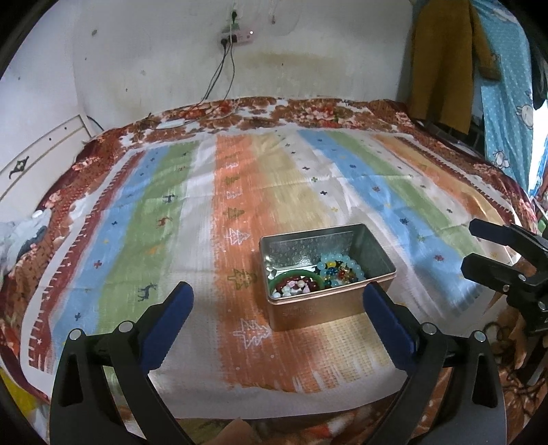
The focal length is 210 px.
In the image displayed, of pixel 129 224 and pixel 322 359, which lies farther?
pixel 129 224

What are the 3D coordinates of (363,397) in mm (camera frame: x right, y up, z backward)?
(85, -170, -144)

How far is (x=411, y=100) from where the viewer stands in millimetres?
902

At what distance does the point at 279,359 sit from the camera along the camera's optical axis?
0.189 meters

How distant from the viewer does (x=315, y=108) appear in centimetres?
96.0

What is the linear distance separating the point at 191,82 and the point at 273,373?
1208 mm

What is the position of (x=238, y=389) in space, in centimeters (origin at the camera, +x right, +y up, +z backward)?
(-3.7, -15.5, -15.2)

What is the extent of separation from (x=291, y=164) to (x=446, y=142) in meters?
0.968

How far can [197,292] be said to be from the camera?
0.248 meters

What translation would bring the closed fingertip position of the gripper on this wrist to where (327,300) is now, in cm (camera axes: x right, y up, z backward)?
(4.9, -3.7, -6.1)

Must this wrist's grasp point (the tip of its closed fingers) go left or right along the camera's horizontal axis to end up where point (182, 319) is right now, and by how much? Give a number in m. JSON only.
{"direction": "left", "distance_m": 0.047}

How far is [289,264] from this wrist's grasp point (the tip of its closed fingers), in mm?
156

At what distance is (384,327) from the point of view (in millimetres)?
79

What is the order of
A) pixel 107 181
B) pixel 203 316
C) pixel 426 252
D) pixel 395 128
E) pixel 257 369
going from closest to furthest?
pixel 257 369 < pixel 203 316 < pixel 426 252 < pixel 107 181 < pixel 395 128

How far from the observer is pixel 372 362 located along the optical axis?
0.581 feet

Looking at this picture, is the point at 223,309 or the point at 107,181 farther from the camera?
the point at 107,181

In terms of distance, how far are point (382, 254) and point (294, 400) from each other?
18.4cm

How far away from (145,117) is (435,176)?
4.495 ft

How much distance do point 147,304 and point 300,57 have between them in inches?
48.98

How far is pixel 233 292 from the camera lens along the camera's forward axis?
25.6cm

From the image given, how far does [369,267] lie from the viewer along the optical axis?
0.248 metres

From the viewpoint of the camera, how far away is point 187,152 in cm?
61.8

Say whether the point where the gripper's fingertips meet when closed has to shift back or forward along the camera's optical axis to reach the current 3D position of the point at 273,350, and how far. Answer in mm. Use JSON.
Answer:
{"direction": "forward", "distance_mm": 68}

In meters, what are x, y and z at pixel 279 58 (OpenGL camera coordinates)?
(0.012, 0.893, -0.860)

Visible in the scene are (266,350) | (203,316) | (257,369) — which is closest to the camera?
(257,369)

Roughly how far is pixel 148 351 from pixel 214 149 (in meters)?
0.659

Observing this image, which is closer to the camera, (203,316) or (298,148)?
(203,316)
